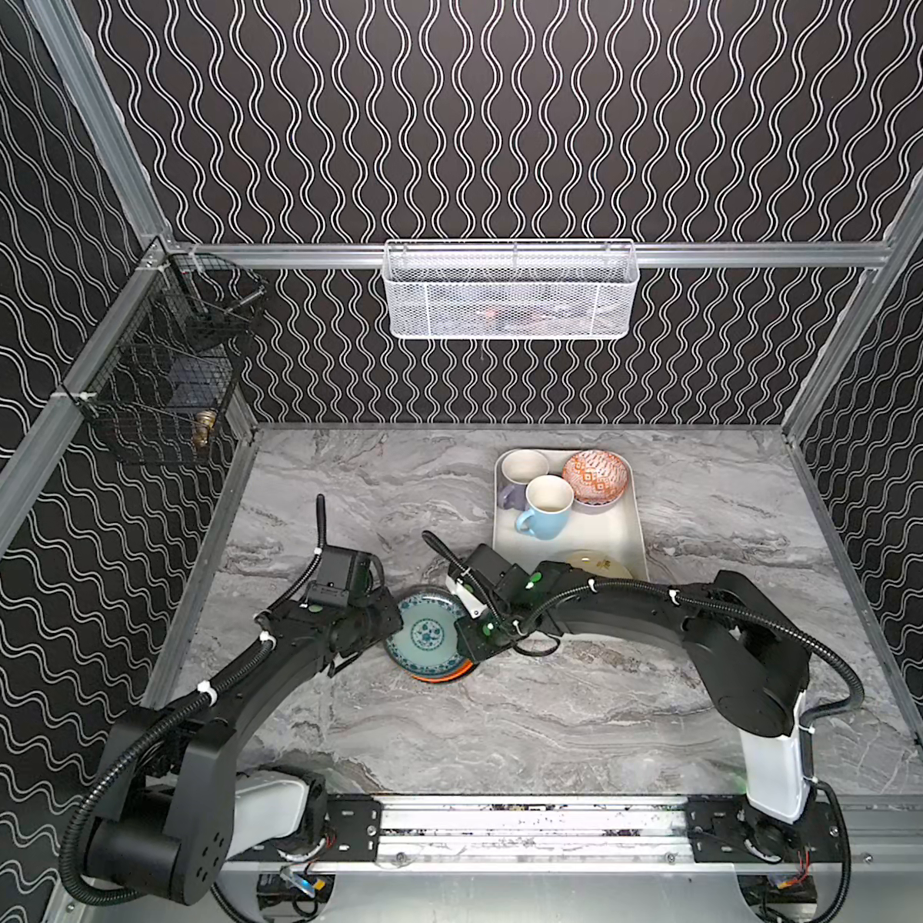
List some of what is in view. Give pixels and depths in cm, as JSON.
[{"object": "orange patterned bowl", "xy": [594, 476], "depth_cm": 108.6}, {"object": "lavender mug", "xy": [513, 498], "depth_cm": 105.7}, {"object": "black wire basket", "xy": [156, 390], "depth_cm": 94.8}, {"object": "aluminium base rail", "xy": [461, 836], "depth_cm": 76.5}]
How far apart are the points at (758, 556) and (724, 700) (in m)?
0.592
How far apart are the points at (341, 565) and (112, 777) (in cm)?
33.4
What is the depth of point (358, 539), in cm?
105.2
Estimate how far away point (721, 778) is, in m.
0.802
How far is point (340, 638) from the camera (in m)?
0.655
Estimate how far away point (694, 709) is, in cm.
86.2
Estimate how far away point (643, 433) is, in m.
1.227
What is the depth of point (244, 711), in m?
0.488
